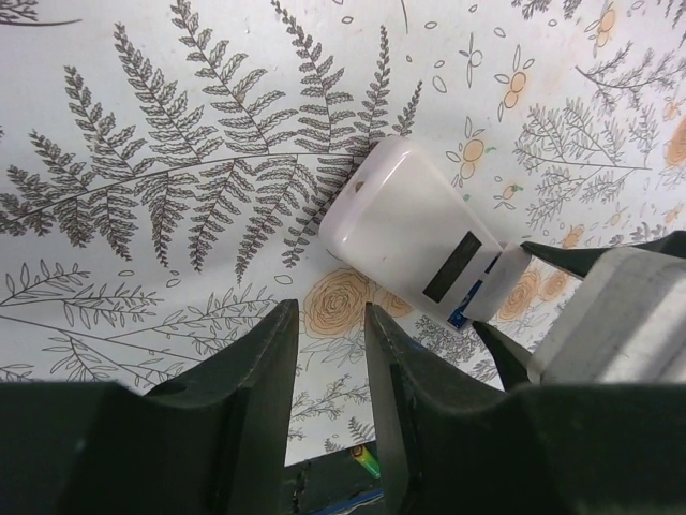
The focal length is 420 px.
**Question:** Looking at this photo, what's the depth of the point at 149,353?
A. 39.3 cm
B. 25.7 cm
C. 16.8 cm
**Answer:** C

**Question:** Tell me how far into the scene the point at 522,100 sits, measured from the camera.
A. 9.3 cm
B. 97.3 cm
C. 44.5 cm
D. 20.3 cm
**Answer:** D

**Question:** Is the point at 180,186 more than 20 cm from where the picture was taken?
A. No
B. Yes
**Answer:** A

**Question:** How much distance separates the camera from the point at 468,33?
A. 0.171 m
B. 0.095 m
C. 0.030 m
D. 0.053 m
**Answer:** A

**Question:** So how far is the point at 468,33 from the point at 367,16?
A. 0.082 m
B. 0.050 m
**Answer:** B

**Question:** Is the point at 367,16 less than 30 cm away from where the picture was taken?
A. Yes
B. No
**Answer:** A

